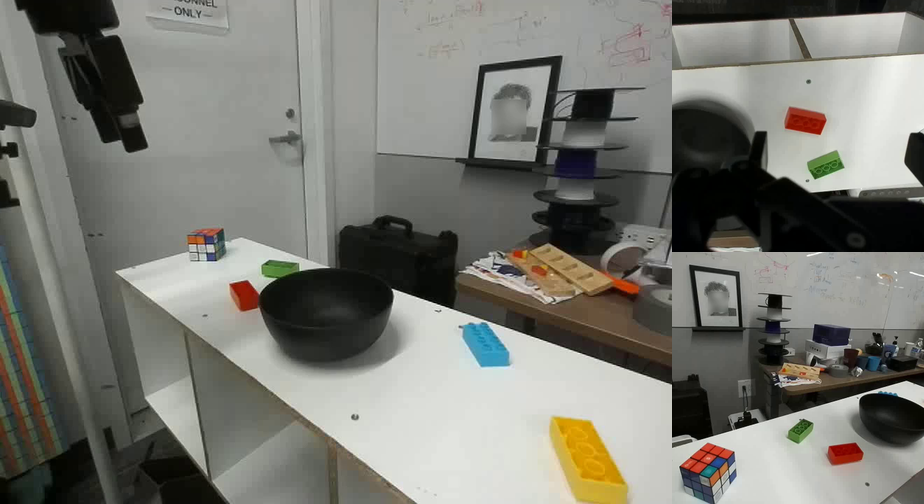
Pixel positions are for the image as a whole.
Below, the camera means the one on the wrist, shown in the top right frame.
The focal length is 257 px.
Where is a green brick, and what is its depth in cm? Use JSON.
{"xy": [825, 164], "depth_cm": 49.6}
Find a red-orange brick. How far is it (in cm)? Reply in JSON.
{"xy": [805, 120], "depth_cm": 42.8}
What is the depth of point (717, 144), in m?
0.458
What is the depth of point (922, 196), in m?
1.019
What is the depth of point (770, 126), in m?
0.455
